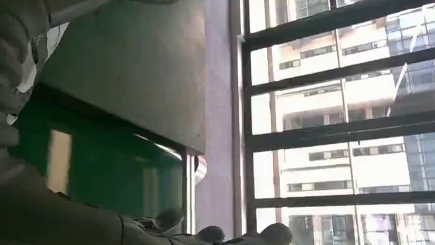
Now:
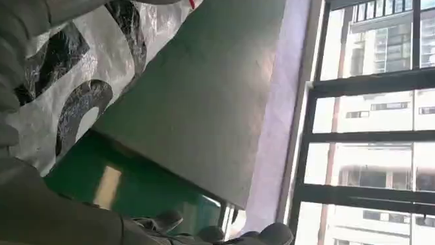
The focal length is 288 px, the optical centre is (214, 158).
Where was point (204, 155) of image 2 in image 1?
[156, 104]
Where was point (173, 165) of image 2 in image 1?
[128, 114]
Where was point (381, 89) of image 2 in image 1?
[307, 33]
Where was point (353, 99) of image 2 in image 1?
[284, 49]
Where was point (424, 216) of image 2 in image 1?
[359, 145]
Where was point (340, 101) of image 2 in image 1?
[272, 51]
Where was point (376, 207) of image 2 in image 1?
[318, 143]
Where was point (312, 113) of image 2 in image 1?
[248, 67]
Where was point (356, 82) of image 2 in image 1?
[283, 30]
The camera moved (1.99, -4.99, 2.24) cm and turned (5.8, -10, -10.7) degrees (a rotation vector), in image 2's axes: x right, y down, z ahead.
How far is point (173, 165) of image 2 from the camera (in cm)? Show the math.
In image 1: (128, 114)
Lens distortion: small
Corrected for the turn = (128, 114) rotated by (-5.8, 10, 10.7) degrees = (187, 134)
Shift in y = 134 − 165 = -31 px
Pixels from centre = 134 − 158 = -24 px
Depth = (focal length × move down − pixels from centre × move ahead) / shift = (288 × (-4.99) − (-24) × 2.24) / (-31) = (-1437.12 − (-53.76)) / (-31) = -1383.36 / (-31) = 44.6 cm
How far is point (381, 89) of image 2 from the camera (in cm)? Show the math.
In image 1: (307, 33)
Lens distortion: small
Corrected for the turn = (307, 33) rotated by (-5.8, 10, 10.7) degrees = (382, 82)
Shift in y = 82 − 89 = -7 px, too small to triangulate
Depth ≈ 254.7 cm
